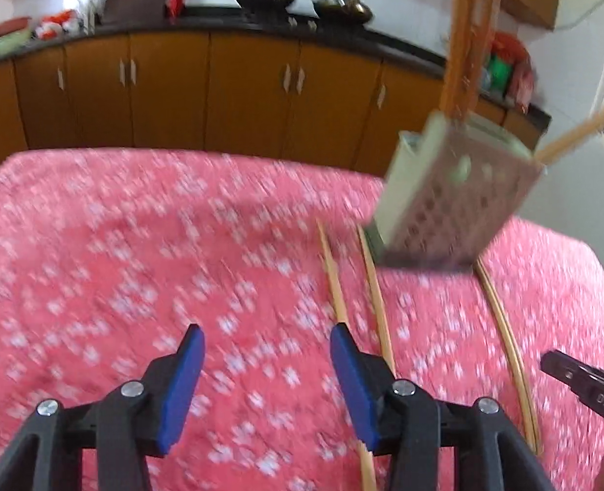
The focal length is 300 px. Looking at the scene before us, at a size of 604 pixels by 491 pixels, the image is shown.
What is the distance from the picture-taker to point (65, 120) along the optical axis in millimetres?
1107

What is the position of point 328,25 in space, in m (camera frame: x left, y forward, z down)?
(-0.163, 1.204, -1.092)

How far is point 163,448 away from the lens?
0.055m

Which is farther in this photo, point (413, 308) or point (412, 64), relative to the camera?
point (412, 64)

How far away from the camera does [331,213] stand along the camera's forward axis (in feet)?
0.984

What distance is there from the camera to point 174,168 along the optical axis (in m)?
0.304

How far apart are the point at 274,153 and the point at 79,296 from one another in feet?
4.434

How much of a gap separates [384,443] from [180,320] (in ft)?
0.504

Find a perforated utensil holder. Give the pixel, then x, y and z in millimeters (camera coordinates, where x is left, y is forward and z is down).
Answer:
(451,203), at (-119, 217, -34)

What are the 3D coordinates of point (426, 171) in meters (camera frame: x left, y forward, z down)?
(-0.089, 0.195, -0.052)

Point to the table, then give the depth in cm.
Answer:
(83,252), 19.4 cm

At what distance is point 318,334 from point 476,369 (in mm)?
136

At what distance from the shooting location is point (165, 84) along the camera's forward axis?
3.636 ft

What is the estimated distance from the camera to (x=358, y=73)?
116.3 centimetres

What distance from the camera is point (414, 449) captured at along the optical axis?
0.054m

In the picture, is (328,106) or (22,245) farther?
(328,106)

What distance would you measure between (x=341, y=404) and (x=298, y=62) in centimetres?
129.9

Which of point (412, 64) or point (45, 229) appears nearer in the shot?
point (45, 229)

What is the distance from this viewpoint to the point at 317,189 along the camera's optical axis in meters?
0.328
